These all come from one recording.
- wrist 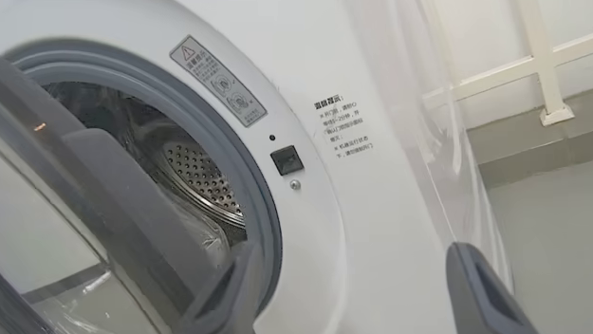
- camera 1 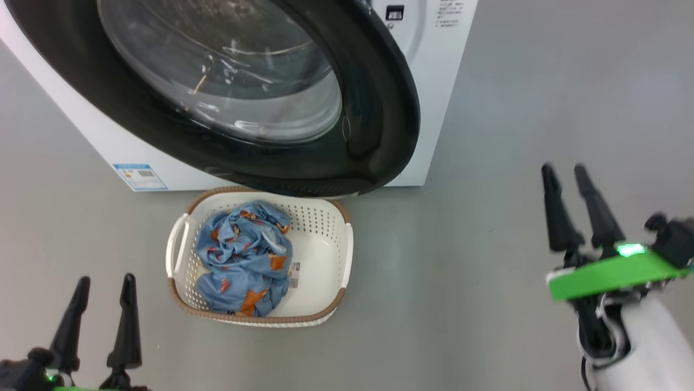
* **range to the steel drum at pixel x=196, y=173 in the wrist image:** 44 cm.
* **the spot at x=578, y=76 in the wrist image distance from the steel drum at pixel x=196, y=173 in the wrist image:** 94 cm.
